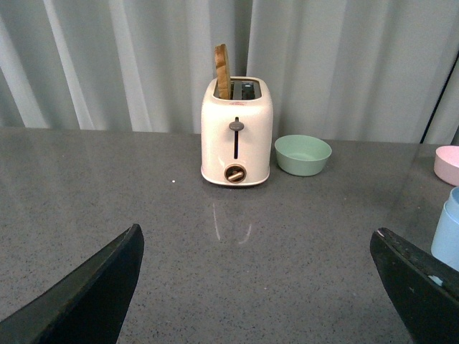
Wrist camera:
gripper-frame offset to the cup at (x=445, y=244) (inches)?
11.2 right, 8.0 down, 8.2 forward
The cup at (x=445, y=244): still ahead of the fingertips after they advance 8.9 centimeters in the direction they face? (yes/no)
yes
